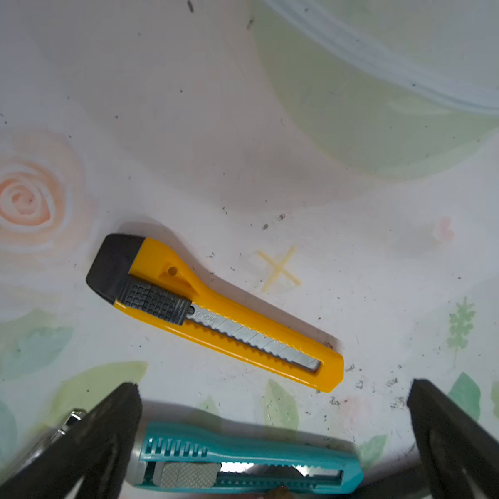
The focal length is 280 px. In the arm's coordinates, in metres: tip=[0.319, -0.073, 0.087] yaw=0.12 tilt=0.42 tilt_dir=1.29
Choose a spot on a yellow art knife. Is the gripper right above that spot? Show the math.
Yellow art knife: pixel (228, 320)
Where the gripper would land: (257, 324)
Offset right in the image ≈ -0.017 m
Offset up in the image ≈ 0.003 m
Image right, in the arm's axes = (cos(yaw), sin(yaw)) = (cos(0.12), sin(0.12)) = (0.993, 0.120)
Image up, in the arm's axes = (-sin(yaw), cos(yaw)) = (-0.120, 0.993)
Move = offset right × image right + offset up × image up = -0.017 × (0.993, 0.120) + 0.003 × (-0.120, 0.993) = (-0.017, 0.001) m
Target = tip + move = (0.319, -0.073) + (-0.017, 0.001) = (0.302, -0.072) m
Length of the move = √((-0.017)² + 0.001²) = 0.017 m
Lined up (within 0.02 m)? 0.017 < 0.02, so yes
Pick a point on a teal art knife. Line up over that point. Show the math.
Teal art knife: pixel (246, 457)
Where the gripper would land: (257, 324)
Offset right in the image ≈ -0.008 m
Offset up in the image ≈ -0.074 m
Image right, in the arm's axes = (cos(yaw), sin(yaw)) = (cos(0.12), sin(0.12)) = (0.993, 0.120)
Image up, in the arm's axes = (-sin(yaw), cos(yaw)) = (-0.120, 0.993)
Move = offset right × image right + offset up × image up = -0.008 × (0.993, 0.120) + (-0.074) × (-0.120, 0.993) = (0.001, -0.074) m
Target = tip + move = (0.319, -0.073) + (0.001, -0.074) = (0.320, -0.147) m
Length of the move = √(0.001² + (-0.074)²) = 0.074 m
Lined up already (within 0.02 m)? 0.074 ≥ 0.02, so no
